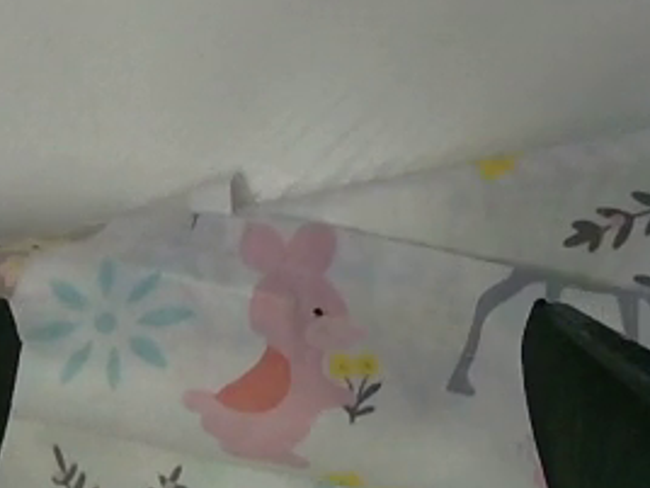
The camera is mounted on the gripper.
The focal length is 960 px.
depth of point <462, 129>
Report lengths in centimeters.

27.5 centimeters

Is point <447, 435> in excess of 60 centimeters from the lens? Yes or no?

No

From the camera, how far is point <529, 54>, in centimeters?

27.0 centimeters

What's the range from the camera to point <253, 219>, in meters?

0.289 meters

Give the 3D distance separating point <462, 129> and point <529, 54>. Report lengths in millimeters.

28 millimeters

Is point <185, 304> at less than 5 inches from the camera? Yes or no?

No

